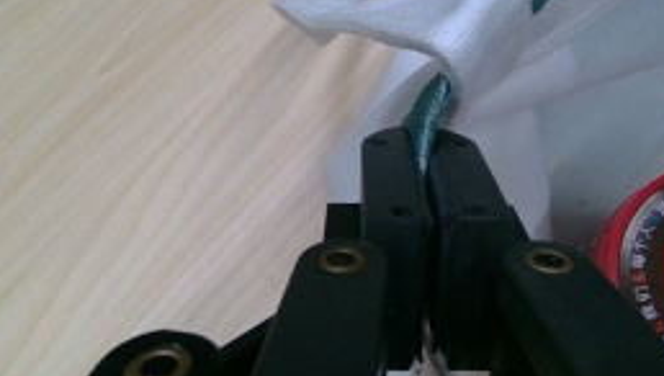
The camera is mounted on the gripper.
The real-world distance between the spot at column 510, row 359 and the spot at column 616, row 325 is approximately 18 mm.
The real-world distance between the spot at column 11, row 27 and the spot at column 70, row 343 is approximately 174 mm.
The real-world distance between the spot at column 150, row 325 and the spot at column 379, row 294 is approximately 193 mm.
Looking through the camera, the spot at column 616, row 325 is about 60 mm away.
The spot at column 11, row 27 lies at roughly 307 mm from the camera.
